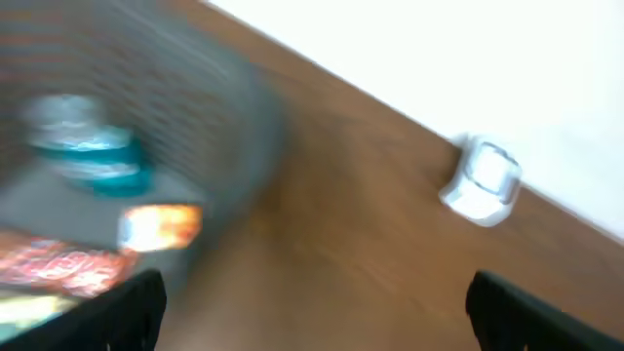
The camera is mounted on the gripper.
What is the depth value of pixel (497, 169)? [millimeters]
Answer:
560
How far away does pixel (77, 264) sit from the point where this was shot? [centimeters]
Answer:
36.6
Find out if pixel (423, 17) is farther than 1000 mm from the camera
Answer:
No
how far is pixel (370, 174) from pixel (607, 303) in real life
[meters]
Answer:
0.523
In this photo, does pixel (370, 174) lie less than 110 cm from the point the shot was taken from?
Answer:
Yes
